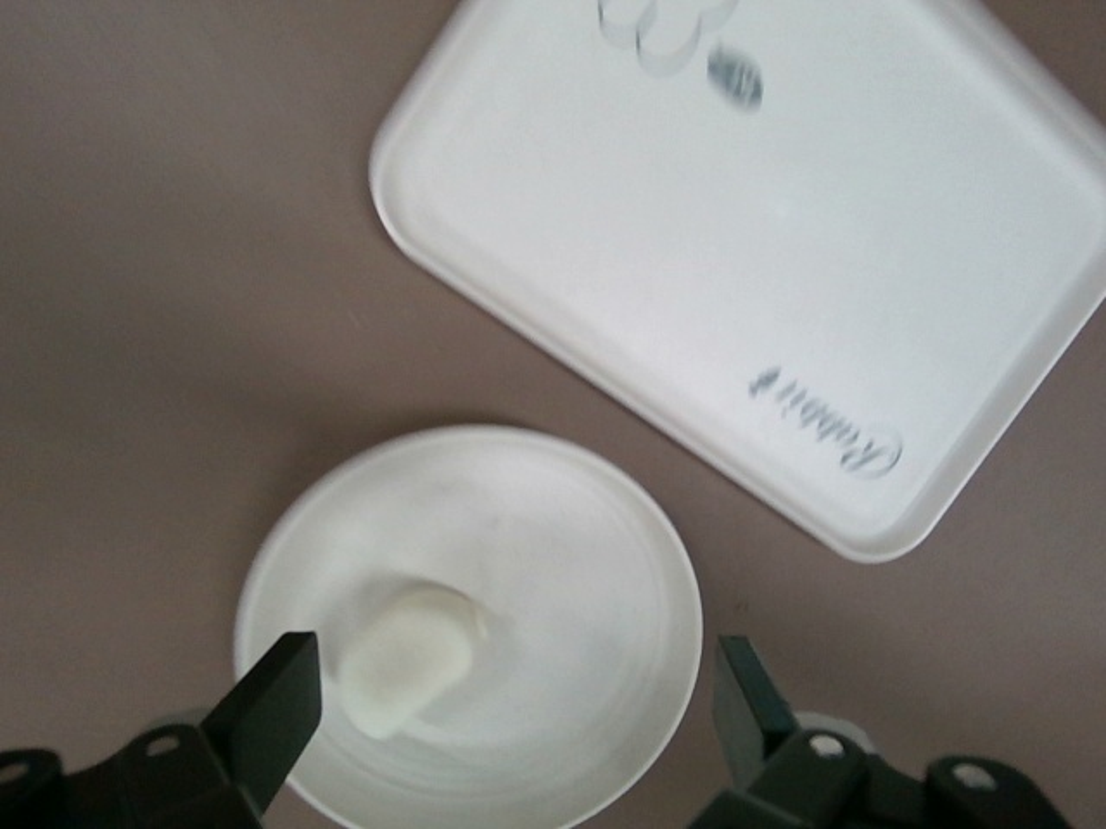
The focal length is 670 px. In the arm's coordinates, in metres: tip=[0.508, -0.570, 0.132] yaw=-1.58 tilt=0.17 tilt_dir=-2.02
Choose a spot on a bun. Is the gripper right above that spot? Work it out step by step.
Bun: pixel (412, 653)
Where the gripper would land: (489, 519)
Error right in the image ~ -0.035 m
Error up in the image ~ -0.057 m
Image right, in the arm's axes = (cos(yaw), sin(yaw)) = (cos(-1.58), sin(-1.58)) = (-0.009, -1.000)
Image up, in the arm's axes = (-sin(yaw), cos(yaw)) = (1.000, -0.009)
Move = error right * image right + error up * image up = -0.035 * (-0.009, -1.000) + (-0.057) * (1.000, -0.009) = (-0.057, 0.036) m
Target = tip + move = (0.508, -0.570) + (-0.057, 0.036) = (0.451, -0.534) m
Length of the move = sqrt((-0.057)**2 + 0.036**2) = 0.067 m
Lined up (within 0.02 m)? 0.067 >= 0.02, so no
